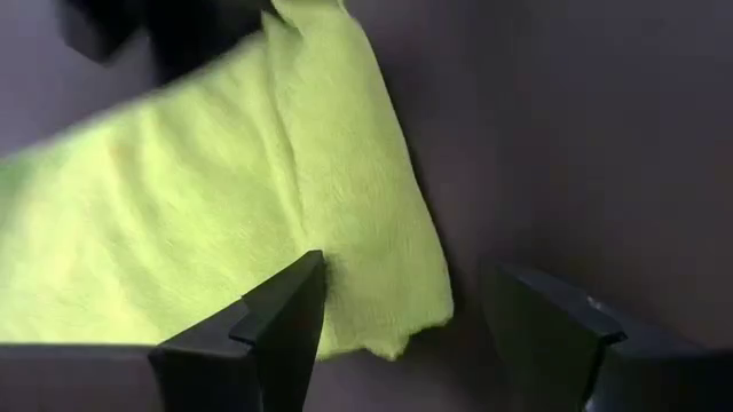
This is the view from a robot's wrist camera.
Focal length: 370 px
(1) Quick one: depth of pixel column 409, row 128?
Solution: Roughly 15.9cm.
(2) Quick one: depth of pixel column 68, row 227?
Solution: Roughly 19.6cm.
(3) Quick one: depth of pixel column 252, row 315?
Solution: Roughly 6.7cm.
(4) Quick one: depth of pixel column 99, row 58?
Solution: Roughly 18.4cm.
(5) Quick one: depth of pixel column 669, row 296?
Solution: Roughly 12.3cm.
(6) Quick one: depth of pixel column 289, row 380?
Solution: Roughly 7.3cm.
